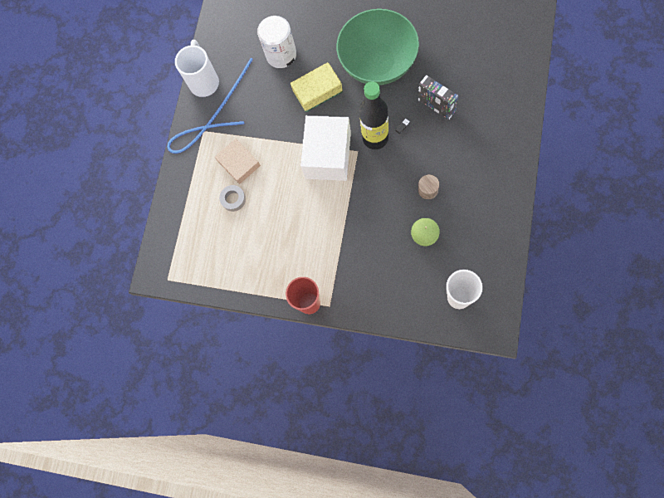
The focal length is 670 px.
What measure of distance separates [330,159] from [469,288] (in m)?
0.40

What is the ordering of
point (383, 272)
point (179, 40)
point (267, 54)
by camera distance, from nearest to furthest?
point (383, 272), point (267, 54), point (179, 40)

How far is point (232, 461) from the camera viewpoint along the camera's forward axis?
1.54 m

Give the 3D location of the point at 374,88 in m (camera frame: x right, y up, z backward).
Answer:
(0.084, 0.314, -1.313)

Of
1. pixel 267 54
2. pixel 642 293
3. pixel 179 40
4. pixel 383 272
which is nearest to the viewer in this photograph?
pixel 383 272

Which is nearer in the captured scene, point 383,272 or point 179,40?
point 383,272

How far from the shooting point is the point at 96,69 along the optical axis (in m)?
2.71

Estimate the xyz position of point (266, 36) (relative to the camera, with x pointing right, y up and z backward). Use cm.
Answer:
(-14.8, 47.7, -150.4)

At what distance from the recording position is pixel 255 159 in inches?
59.84

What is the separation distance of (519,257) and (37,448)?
100.0 centimetres

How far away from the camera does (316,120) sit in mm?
1474

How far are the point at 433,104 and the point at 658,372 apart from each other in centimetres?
132.6

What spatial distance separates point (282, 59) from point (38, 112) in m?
1.55

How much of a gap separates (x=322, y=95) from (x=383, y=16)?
23.4 cm

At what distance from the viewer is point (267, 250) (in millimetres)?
1490

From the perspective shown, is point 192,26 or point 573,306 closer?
point 573,306

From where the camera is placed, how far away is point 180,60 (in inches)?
60.51

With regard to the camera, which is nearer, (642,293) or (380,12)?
(380,12)

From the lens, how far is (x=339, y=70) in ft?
5.21

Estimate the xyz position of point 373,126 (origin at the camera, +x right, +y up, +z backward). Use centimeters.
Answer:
(8.6, 25.7, -141.1)

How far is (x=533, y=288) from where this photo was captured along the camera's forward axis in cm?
232.6

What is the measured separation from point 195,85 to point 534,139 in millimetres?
782

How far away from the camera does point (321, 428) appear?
7.455ft
